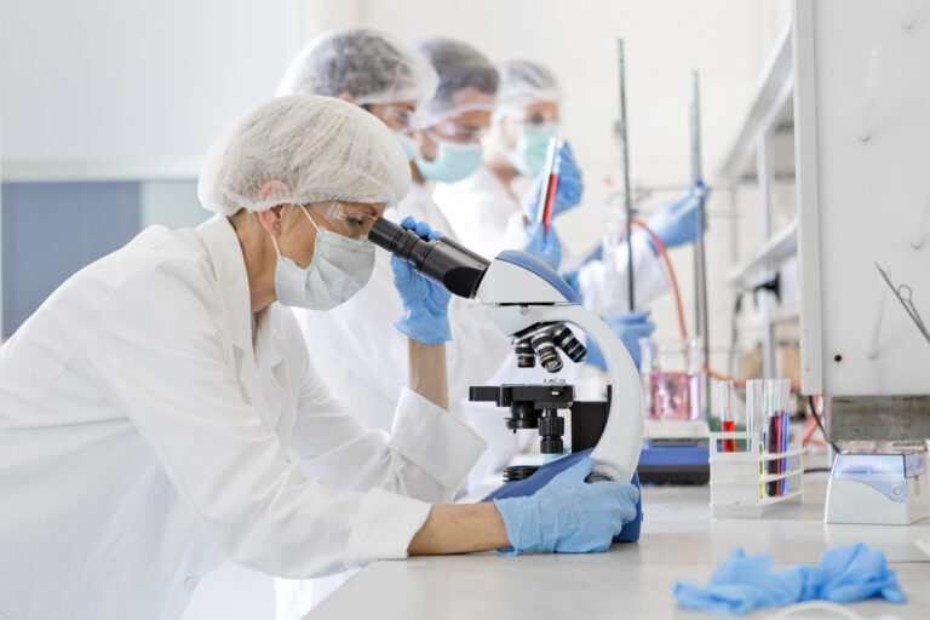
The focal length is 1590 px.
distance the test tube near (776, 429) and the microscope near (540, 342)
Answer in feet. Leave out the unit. 1.3
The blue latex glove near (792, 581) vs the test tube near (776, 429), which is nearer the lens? blue latex glove
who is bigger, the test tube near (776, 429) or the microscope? microscope
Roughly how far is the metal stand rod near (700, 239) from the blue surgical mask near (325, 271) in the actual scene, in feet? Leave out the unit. 3.6
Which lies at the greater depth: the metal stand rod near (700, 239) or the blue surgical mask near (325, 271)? metal stand rod
